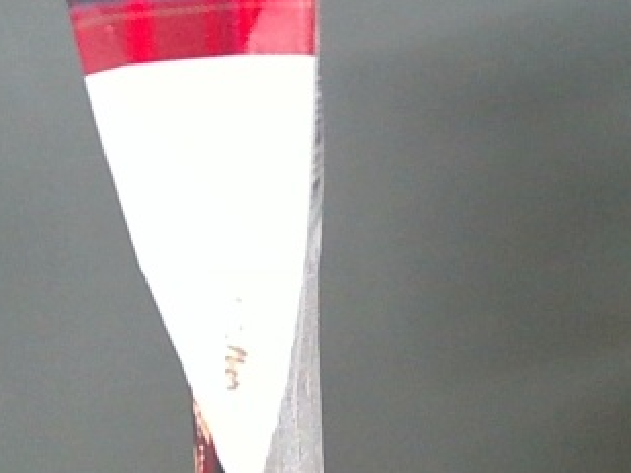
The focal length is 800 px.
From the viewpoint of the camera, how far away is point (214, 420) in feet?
0.473

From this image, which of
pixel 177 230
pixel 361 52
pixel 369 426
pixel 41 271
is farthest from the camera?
pixel 369 426

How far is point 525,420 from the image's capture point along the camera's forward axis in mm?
627

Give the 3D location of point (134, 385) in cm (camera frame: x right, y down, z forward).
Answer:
(-14.3, 11.8, 61.9)

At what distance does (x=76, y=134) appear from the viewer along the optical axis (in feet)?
1.819

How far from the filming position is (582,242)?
579 millimetres

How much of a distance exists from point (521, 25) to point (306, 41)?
416mm

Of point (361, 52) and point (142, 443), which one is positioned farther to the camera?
point (142, 443)

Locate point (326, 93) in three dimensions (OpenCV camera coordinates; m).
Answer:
(0.007, -0.097, 0.545)

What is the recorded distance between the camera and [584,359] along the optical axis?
0.609 meters

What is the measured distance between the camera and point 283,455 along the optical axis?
0.506 ft

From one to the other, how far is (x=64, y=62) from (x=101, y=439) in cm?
29.9

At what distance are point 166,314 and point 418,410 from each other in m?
0.505

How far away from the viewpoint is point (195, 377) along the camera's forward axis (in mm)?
145

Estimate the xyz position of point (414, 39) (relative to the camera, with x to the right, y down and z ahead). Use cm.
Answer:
(6.6, -13.0, 53.3)

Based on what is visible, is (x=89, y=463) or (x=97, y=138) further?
(x=89, y=463)

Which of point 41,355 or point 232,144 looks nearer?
point 232,144

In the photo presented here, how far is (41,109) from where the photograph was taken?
0.549 m

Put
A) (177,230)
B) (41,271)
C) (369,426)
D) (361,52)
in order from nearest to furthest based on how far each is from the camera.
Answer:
1. (177,230)
2. (361,52)
3. (41,271)
4. (369,426)

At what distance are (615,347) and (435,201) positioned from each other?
183 mm

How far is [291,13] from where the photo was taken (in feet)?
0.491

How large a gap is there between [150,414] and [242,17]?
1.728 ft

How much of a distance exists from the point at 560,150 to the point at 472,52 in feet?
0.307
